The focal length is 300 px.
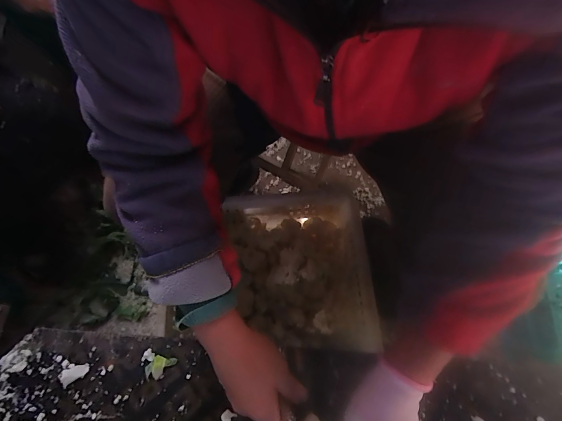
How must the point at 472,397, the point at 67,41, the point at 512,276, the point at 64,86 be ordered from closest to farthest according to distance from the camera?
the point at 67,41 → the point at 512,276 → the point at 472,397 → the point at 64,86

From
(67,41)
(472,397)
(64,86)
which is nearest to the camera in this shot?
(67,41)

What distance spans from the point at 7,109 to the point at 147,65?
0.447 metres

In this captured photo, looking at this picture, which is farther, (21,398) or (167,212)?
(21,398)

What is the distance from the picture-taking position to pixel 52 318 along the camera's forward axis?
2.561 ft

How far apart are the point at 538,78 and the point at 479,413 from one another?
0.385m

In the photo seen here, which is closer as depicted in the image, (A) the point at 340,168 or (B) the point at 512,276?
(B) the point at 512,276

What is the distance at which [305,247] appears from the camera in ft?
2.019

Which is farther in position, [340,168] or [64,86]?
[340,168]

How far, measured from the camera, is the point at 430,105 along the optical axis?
230 mm

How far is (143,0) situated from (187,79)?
72mm

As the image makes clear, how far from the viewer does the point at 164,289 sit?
0.286 m

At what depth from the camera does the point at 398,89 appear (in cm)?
21.5

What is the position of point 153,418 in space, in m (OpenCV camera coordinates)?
(-0.159, 0.259, 0.379)

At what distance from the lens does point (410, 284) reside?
322 millimetres

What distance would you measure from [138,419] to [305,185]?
0.651 metres

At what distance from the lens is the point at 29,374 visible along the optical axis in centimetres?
41.2

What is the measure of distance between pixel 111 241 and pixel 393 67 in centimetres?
86.7

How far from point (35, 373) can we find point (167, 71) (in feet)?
1.467

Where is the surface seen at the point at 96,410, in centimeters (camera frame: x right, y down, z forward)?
(-23.4, 25.5, 38.6)

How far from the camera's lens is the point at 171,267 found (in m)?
0.284

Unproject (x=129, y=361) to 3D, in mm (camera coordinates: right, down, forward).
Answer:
(-203, 202, 408)

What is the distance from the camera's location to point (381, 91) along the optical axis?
21.7 centimetres
